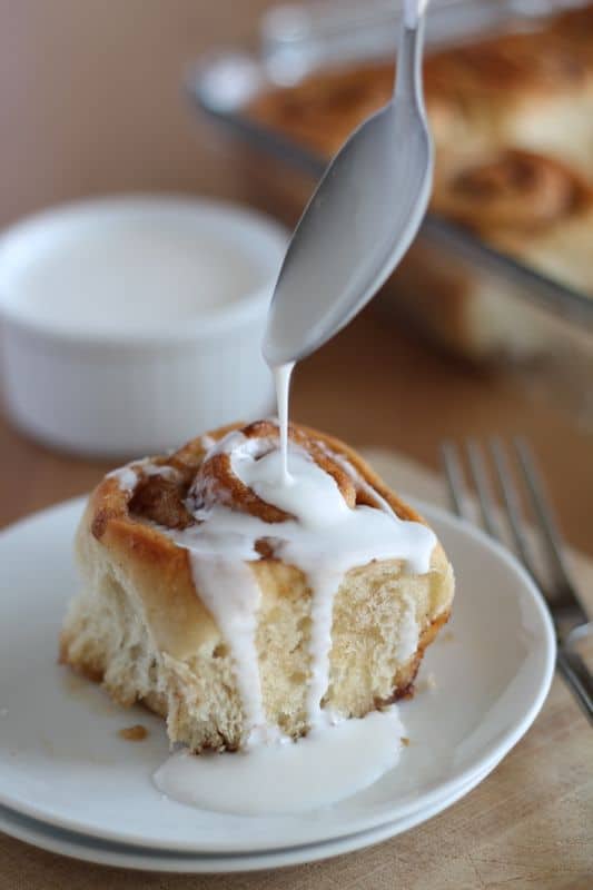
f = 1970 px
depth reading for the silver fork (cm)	47.9
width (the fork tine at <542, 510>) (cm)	0.4
